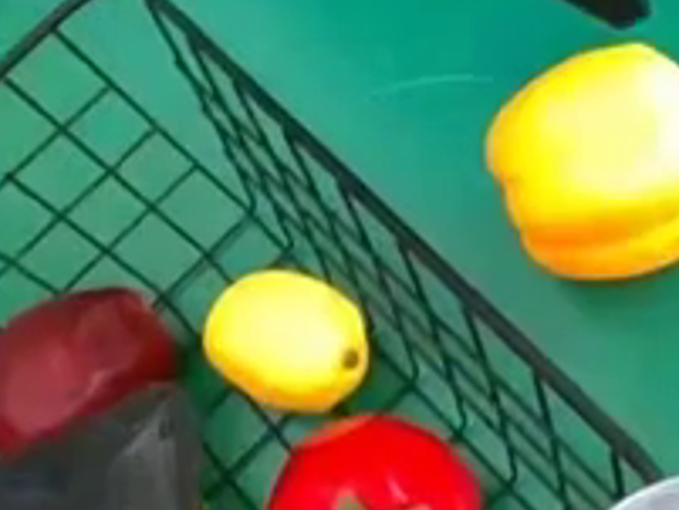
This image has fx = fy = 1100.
the spot at pixel column 275, row 305 depth value: 39.9 cm.
the spot at pixel column 329, row 373 depth value: 39.8 cm.
the spot at pixel column 359, row 285 depth value: 44.6 cm.
the spot at pixel column 96, row 427 depth value: 9.8 cm.
the spot at pixel column 484, row 288 depth value: 42.9 cm.
